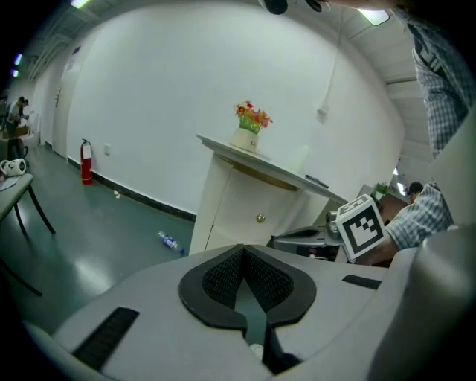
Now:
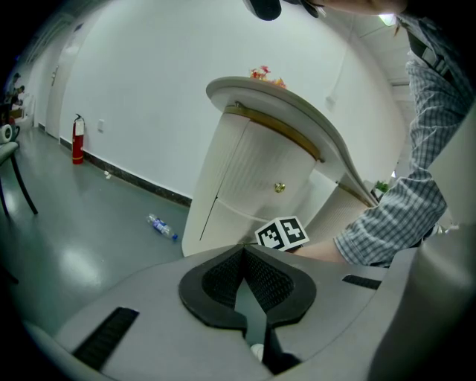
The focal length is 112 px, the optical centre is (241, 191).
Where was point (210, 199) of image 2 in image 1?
[208, 224]
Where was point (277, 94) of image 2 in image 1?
[247, 157]
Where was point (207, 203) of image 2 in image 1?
[206, 228]
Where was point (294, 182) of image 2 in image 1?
[276, 211]
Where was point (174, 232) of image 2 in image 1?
[181, 247]
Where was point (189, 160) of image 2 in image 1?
[191, 181]
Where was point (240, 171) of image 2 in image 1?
[229, 207]
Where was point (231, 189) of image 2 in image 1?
[224, 219]
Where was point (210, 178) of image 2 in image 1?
[207, 208]
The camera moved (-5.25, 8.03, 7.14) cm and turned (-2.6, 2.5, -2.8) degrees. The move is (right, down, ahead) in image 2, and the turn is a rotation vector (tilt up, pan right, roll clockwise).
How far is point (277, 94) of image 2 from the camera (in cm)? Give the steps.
Match in image 1: (247, 157)
Lens distortion: too large to triangulate
Estimated depth ~ 14.4 cm
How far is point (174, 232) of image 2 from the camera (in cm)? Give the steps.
Match in image 1: (181, 247)
Lens distortion: too large to triangulate
Estimated depth ~ 62.6 cm
